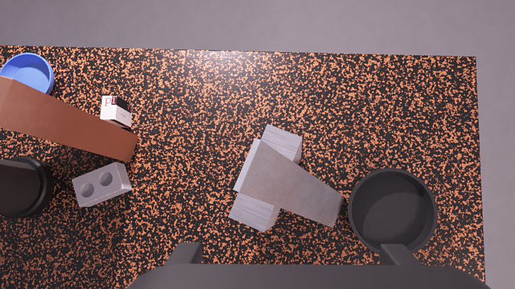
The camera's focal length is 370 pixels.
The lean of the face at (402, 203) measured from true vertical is 90 degrees.
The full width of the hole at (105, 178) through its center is 20 mm.
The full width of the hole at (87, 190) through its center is 20 mm.
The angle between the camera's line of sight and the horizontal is 78 degrees.
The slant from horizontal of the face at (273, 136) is 0 degrees.
